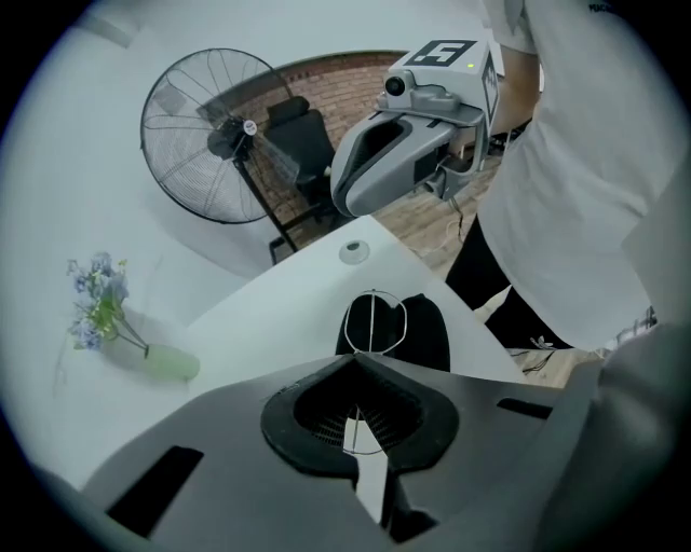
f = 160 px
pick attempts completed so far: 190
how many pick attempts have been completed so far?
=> 190 pick attempts have been completed so far.
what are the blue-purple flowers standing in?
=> a pale green vase
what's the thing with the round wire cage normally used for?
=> blowing air to cool people
From this vantage point, how far off is the table at (373,276)?
=> ~28.1 cm
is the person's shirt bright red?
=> no, it's white
